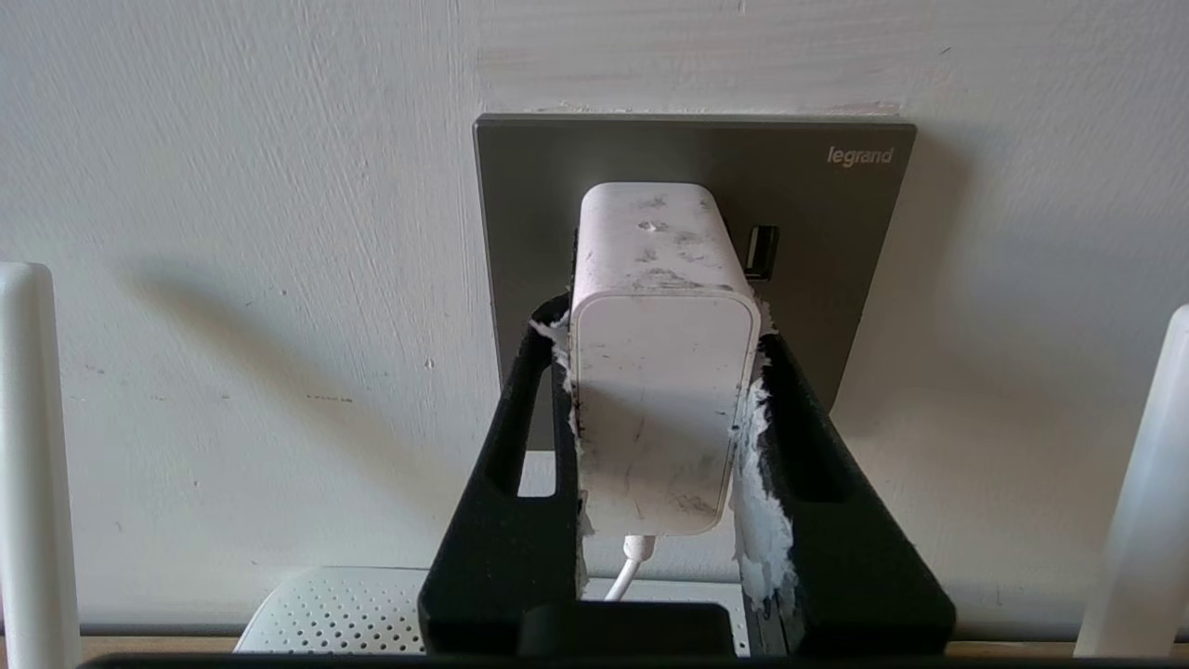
### The camera defines the axes x right, y down, z forward. What's the position of the white adapter relative to it in cm?
(1.1, -0.5, 9.6)

### What translation vector, in cm, points from the camera to the wall socket? Axes: x right, y down, z forward.
(4.5, -3.5, 12.8)

